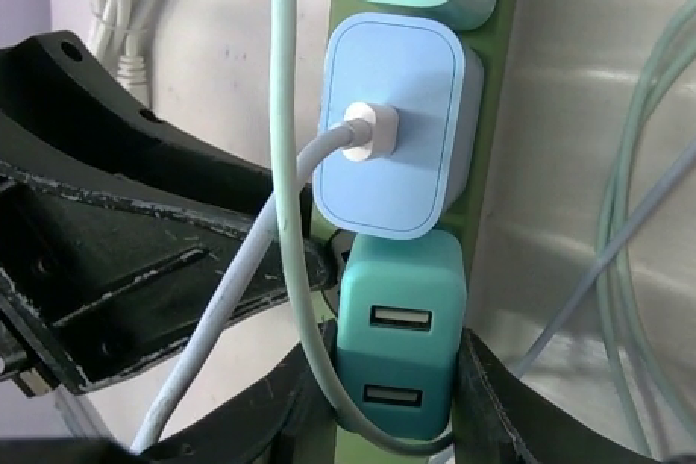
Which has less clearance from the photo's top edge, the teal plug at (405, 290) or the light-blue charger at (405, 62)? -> the light-blue charger
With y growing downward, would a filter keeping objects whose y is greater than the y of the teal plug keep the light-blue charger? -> no
